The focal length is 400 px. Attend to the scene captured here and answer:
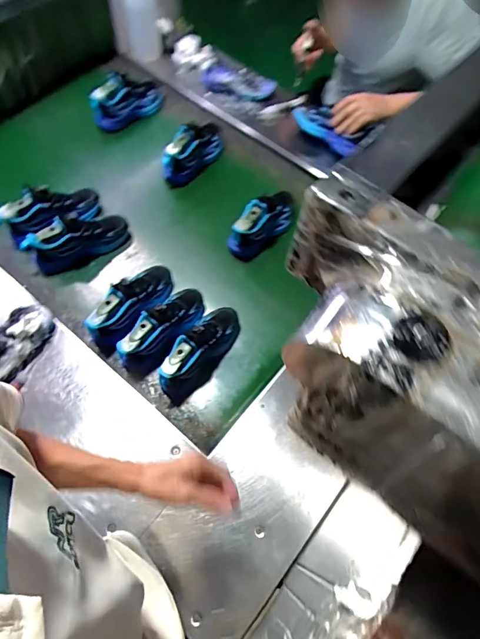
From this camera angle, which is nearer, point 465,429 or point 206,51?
point 465,429

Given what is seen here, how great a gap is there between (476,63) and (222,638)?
2.880 ft

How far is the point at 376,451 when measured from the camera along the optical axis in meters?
0.319

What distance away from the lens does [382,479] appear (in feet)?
1.130

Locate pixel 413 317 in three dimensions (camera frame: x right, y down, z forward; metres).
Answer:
(0.104, -0.001, 0.240)

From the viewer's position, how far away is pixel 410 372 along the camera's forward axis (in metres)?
0.225

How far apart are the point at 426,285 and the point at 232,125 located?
1.327 metres

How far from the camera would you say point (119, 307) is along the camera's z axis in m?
0.886

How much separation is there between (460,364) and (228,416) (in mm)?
711

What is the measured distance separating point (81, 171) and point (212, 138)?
0.408 m

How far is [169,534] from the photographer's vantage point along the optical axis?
0.759m

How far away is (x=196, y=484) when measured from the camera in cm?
52.2

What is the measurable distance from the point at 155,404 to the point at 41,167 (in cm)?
78.0

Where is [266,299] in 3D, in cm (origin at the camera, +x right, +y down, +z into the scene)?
(7.1, -5.4, 106.4)

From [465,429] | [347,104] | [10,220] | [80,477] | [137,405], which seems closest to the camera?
[465,429]

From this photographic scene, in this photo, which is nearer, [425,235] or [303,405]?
[425,235]

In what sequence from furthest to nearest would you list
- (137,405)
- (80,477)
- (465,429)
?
(137,405) > (80,477) > (465,429)

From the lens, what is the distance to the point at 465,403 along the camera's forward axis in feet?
0.714

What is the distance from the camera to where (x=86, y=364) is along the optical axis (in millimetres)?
908

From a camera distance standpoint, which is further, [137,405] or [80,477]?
[137,405]

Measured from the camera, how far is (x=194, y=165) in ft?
4.057

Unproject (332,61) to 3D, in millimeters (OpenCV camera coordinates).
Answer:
(332, -929, 1440)

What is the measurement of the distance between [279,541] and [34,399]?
0.576m
